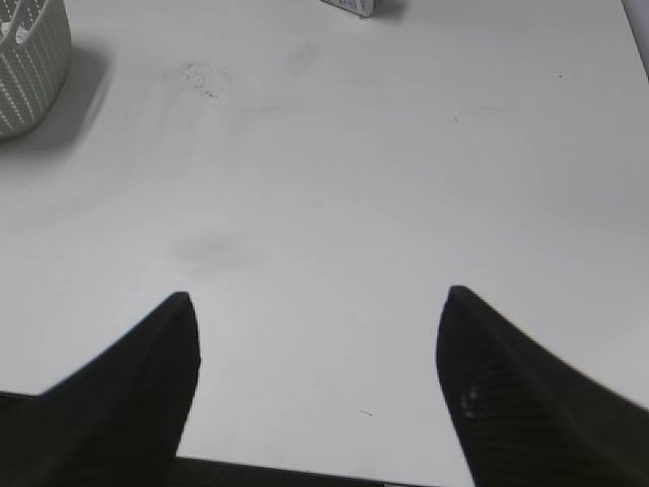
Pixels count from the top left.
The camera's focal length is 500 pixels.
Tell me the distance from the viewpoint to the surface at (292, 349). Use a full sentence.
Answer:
The surface at (292, 349) appears at a camera distance of 32.7 centimetres.
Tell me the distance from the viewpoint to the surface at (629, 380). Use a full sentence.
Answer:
The surface at (629, 380) appears at a camera distance of 32.1 centimetres.
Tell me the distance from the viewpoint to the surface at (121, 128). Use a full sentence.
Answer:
The surface at (121, 128) appears at a camera distance of 42.6 centimetres.
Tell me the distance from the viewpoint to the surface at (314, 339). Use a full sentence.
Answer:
The surface at (314, 339) appears at a camera distance of 33.1 centimetres.
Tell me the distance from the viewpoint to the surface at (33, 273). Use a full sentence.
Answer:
The surface at (33, 273) appears at a camera distance of 35.2 centimetres.
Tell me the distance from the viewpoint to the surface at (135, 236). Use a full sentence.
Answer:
The surface at (135, 236) appears at a camera distance of 36.9 centimetres.
